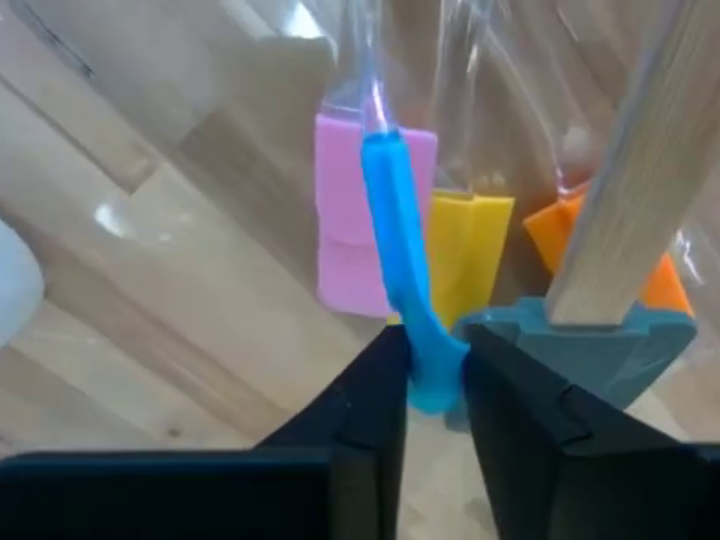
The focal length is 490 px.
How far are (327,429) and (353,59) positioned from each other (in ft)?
0.316

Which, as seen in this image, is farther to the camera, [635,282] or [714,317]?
[714,317]

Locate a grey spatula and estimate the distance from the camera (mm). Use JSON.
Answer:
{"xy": [578, 344], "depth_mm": 113}

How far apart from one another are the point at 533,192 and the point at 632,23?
4.7 centimetres

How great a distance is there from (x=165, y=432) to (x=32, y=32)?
14.9cm

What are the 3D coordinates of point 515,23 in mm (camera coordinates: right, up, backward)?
(38, 60, -115)

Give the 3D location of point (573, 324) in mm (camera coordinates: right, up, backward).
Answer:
(50, -13, -111)

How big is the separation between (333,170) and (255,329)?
7.1 cm

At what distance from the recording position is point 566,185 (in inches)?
5.20

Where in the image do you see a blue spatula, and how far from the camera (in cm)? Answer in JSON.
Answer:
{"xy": [398, 225], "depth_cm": 9.5}

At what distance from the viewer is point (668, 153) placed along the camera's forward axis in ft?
0.233

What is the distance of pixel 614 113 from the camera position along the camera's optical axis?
0.397 feet

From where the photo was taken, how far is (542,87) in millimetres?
121

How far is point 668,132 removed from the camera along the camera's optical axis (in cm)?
6.8

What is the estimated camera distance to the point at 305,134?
0.136 metres

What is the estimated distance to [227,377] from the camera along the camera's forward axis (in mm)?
187

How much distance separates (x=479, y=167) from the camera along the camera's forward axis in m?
0.132

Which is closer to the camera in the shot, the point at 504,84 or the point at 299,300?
the point at 504,84

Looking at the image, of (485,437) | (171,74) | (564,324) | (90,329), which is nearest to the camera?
(485,437)
